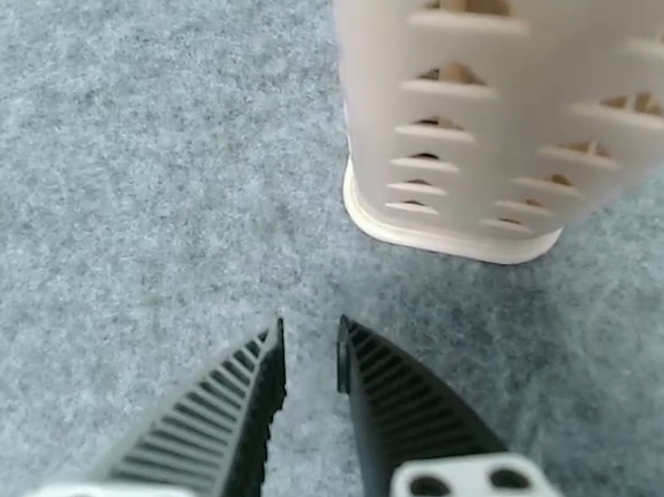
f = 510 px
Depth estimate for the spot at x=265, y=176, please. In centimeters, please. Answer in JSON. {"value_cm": 15.5}
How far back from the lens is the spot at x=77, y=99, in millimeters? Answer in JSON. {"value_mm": 160}
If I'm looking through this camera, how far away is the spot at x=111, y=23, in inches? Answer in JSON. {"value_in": 6.4}
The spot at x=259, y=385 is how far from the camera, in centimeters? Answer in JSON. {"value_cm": 9.7}
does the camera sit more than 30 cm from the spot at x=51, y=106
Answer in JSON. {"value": false}
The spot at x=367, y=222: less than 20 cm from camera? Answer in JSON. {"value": true}
